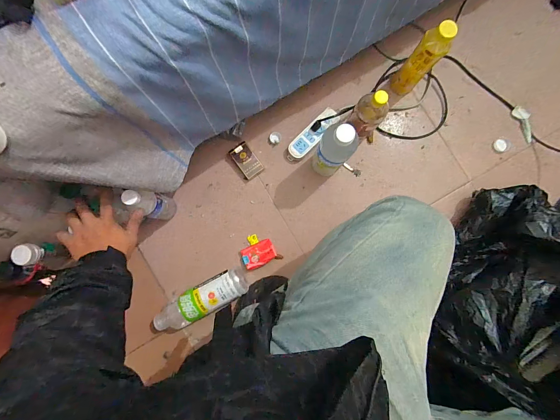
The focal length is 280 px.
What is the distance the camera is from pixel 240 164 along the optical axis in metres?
0.74

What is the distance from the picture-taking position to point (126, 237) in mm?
544

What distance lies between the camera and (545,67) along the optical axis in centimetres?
74.6

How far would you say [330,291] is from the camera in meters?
0.41

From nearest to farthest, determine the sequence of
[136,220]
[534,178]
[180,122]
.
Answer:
[180,122], [136,220], [534,178]

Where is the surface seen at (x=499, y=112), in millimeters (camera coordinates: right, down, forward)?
(581, -257, 736)

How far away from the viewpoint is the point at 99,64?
338 mm

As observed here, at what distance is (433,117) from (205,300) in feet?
2.49

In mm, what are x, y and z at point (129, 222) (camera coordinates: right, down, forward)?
(-299, 25, 551)

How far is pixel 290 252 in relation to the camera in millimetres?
741

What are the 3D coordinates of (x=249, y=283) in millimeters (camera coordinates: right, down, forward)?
(-78, 190, 720)

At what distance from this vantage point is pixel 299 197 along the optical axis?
2.484ft

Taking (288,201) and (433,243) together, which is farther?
(288,201)

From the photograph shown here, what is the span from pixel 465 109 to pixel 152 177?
801 mm

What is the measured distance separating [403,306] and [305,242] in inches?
14.60

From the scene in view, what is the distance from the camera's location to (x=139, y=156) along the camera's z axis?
49.5cm

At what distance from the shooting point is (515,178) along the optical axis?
737 millimetres

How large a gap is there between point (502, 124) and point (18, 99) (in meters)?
0.99

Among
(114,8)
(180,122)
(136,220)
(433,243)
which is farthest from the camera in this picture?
(136,220)

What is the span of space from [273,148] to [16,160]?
52.8 cm

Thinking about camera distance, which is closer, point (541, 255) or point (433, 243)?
point (433, 243)

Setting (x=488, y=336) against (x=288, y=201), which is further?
(x=288, y=201)

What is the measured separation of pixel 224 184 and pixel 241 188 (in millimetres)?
48
